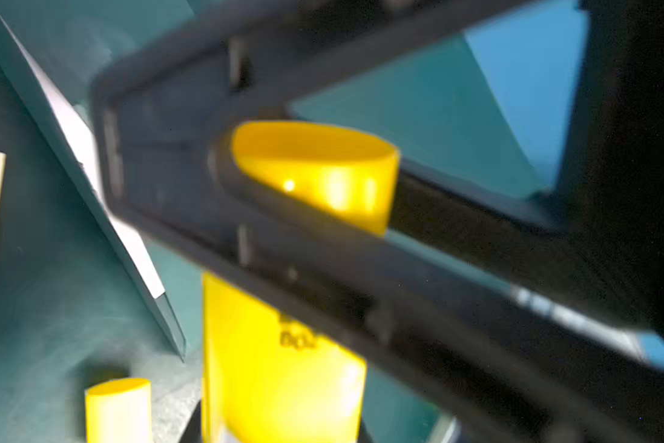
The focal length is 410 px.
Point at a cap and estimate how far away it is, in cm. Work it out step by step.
Pixel: (118, 417)
Opposite edges: (86, 422), (151, 421)
Apparent span = √((151 - 86)² + (422 - 421)²) = 65 px
Actual span ≈ 2.6 cm
Depth = focal length × actual span / apparent span = 410 × 2.6 / 65 = 16.4 cm
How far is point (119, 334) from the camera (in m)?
0.188
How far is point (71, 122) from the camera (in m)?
0.191
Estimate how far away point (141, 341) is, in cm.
19.2
